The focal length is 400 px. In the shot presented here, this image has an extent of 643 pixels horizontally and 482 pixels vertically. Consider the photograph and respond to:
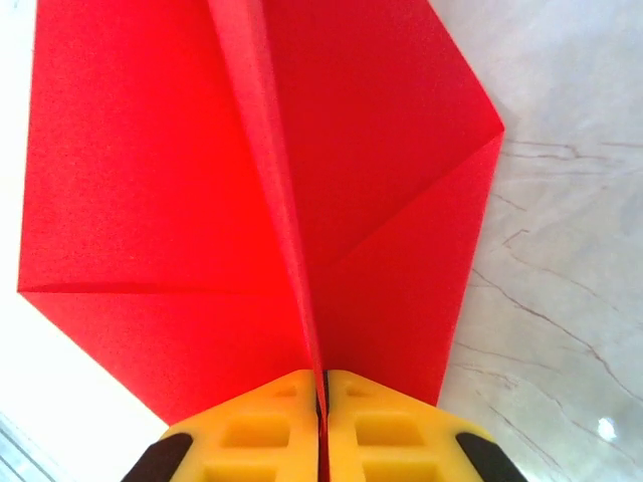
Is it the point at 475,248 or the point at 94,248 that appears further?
the point at 94,248

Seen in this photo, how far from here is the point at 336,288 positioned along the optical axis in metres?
0.090

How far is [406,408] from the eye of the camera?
70 mm

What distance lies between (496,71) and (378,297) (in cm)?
4.9

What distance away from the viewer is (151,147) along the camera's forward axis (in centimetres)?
9.8

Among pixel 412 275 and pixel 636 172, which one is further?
pixel 412 275

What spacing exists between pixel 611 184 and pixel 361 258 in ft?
0.153

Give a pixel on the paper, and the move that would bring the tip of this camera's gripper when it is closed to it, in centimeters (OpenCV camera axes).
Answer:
(382, 151), offset (1.2, -5.3, -1.4)

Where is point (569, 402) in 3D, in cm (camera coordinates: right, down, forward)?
(5.0, 3.2, 7.8)

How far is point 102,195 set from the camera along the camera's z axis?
0.105m

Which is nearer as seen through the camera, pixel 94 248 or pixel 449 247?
pixel 449 247

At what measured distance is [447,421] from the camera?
0.214 feet

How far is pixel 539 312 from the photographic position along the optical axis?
0.076 metres

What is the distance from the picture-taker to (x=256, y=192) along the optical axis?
9.5cm

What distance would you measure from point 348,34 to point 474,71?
2.5 centimetres

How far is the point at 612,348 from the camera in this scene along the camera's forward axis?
71 mm

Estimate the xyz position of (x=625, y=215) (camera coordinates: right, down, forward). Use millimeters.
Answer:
(51, -5, 65)

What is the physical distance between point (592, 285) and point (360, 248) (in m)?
0.043
